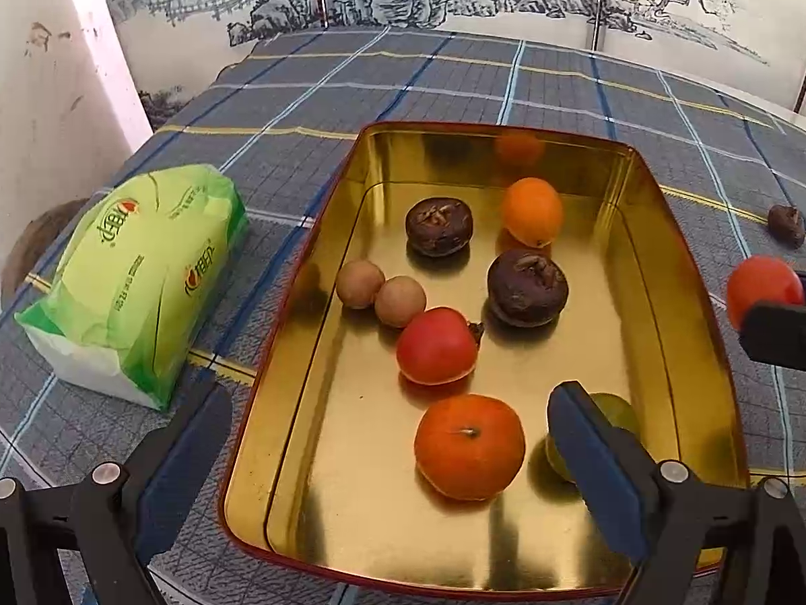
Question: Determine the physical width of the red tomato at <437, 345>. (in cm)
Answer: Roughly 3.3 cm.

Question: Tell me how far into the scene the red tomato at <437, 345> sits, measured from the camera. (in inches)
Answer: Roughly 6.4 in.

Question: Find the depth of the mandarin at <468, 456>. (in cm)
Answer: Roughly 12.6 cm.

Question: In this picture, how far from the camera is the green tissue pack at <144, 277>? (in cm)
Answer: Roughly 16.6 cm.

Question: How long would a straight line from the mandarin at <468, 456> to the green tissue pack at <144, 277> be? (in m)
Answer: Roughly 0.155 m.

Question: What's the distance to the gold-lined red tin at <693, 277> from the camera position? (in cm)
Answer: Roughly 15.1 cm.

